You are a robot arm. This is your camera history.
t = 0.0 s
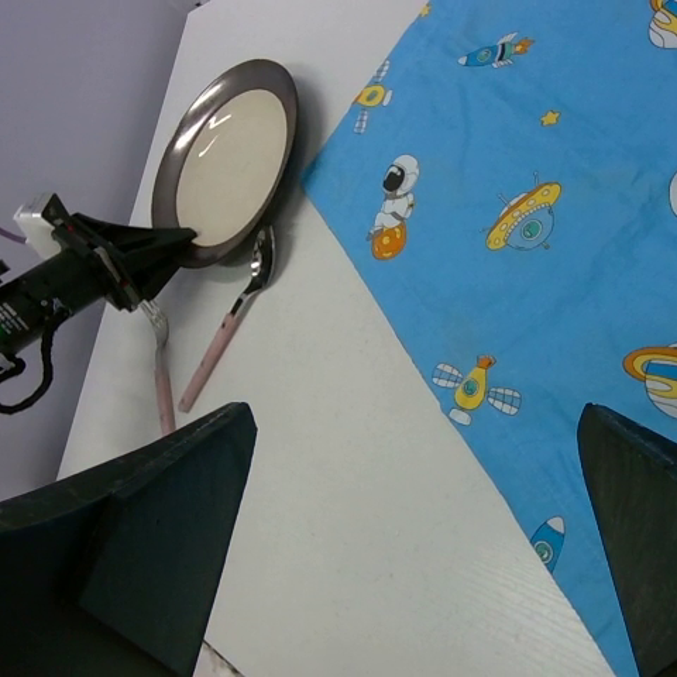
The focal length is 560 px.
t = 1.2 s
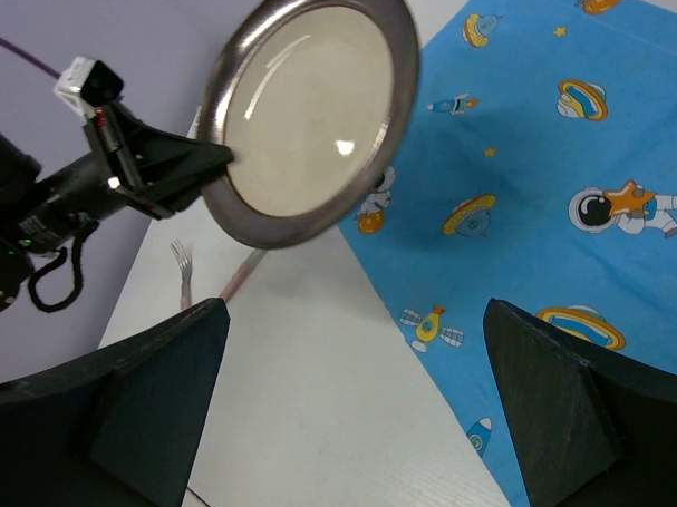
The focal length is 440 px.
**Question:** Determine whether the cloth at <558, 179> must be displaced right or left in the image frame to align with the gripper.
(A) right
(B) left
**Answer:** B

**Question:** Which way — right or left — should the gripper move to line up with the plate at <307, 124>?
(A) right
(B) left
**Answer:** B

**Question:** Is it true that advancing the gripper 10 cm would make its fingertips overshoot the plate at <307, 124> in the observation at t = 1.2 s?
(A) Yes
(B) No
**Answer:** B

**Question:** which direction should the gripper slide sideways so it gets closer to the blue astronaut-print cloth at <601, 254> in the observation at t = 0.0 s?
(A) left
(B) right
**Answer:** B

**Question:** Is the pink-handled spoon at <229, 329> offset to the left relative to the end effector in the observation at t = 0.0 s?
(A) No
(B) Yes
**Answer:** B

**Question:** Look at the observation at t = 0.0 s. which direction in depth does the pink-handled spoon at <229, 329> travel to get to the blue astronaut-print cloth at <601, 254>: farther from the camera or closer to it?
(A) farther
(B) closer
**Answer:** B

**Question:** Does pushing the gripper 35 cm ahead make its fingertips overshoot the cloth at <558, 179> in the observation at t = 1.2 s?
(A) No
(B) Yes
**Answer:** B

